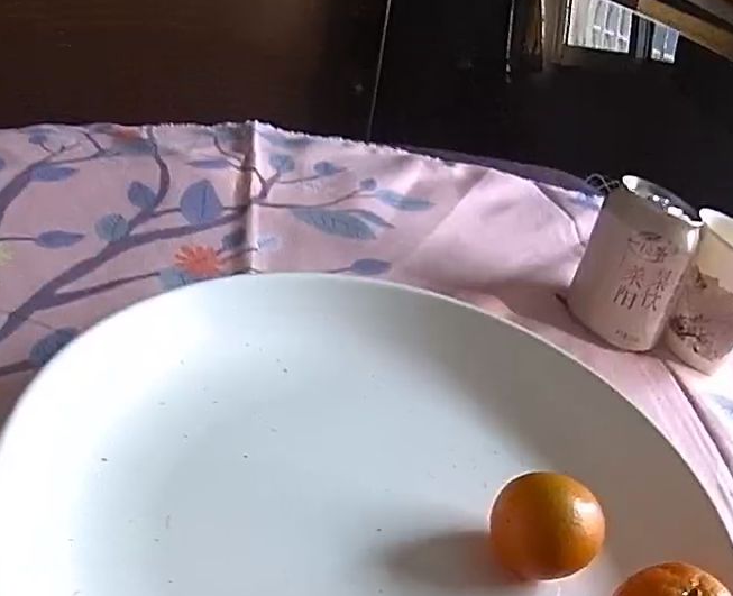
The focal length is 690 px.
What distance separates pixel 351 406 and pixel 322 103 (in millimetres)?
907

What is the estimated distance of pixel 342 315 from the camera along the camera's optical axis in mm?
298

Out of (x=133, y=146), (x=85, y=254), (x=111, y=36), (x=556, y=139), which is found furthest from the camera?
(x=556, y=139)

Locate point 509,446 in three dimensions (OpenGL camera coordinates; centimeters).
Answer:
(6.0, -5.9, -27.9)

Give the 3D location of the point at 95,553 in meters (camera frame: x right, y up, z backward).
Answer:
(-0.078, -0.073, -0.179)

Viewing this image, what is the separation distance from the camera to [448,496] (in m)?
0.244

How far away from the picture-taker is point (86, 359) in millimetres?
219

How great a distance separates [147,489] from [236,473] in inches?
1.26

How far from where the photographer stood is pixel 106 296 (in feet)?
1.006

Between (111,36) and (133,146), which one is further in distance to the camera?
(111,36)

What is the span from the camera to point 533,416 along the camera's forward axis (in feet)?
0.953

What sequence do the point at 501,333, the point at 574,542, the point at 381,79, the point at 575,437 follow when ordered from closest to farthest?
the point at 574,542 → the point at 575,437 → the point at 501,333 → the point at 381,79

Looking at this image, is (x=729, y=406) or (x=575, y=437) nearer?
(x=575, y=437)

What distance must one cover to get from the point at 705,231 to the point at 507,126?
31.78 inches

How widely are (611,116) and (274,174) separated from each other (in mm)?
950

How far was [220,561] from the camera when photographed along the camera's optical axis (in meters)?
0.193

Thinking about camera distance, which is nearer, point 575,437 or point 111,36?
point 575,437

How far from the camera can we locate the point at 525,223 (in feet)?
1.676

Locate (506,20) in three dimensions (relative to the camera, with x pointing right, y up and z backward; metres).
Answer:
(0.244, 0.455, -1.053)

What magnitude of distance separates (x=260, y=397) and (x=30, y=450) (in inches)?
3.88

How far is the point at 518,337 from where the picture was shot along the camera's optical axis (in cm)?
30.6

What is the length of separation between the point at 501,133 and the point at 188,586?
1.076 m

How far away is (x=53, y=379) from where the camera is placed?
0.202 metres
